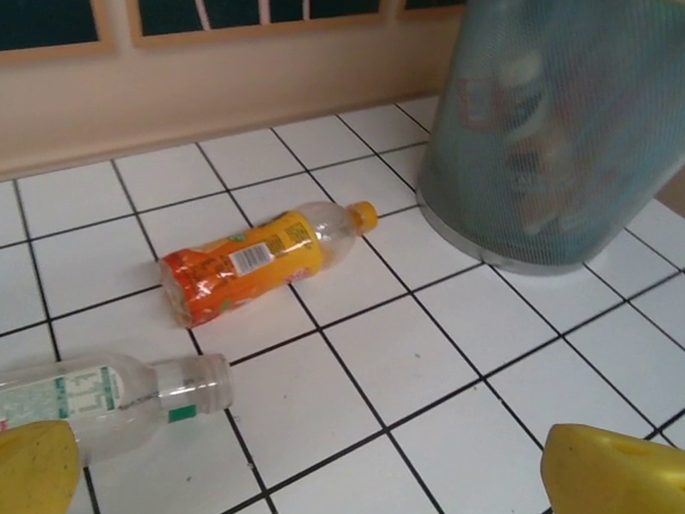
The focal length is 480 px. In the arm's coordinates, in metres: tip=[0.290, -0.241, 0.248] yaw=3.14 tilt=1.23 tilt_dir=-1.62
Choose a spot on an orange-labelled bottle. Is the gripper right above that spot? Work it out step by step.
Orange-labelled bottle: pixel (252, 261)
Going straight down, the gripper lands: below the image
Gap right in the image: about -0.021 m
Gap up in the image: about 0.227 m
Image right, in the arm's axes = (cos(yaw), sin(yaw)) = (cos(3.14), sin(3.14)) = (-1.000, 0.002)
Image up, in the arm's axes = (-sin(yaw), cos(yaw)) = (-0.002, -1.000)
Move = gap right * image right + gap up * image up = -0.021 * (-1.000, 0.002) + 0.227 * (-0.002, -1.000) = (0.021, -0.227) m
New position = tip + move = (0.290, -0.241) + (0.021, -0.227) = (0.311, -0.468) m
Distance to move = sqrt(0.021^2 + (-0.227)^2) = 0.228 m
Lined up (within 0.02 m)? 0.228 >= 0.02, so no
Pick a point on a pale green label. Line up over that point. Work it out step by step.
Pale green label: pixel (102, 403)
Going straight down, the gripper lands: below the image
Gap right in the image: about -0.101 m
Gap up in the image: about 0.099 m
Image right, in the arm's axes = (cos(yaw), sin(yaw)) = (cos(3.14), sin(3.14)) = (-1.000, 0.002)
Image up, in the arm's axes = (-sin(yaw), cos(yaw)) = (-0.002, -1.000)
Move = gap right * image right + gap up * image up = -0.101 * (-1.000, 0.002) + 0.099 * (-0.002, -1.000) = (0.101, -0.099) m
New position = tip + move = (0.290, -0.241) + (0.101, -0.099) = (0.391, -0.340) m
Distance to move = sqrt(0.101^2 + (-0.099)^2) = 0.141 m
Lined up to begin with (within 0.02 m)? 0.141 >= 0.02, so no
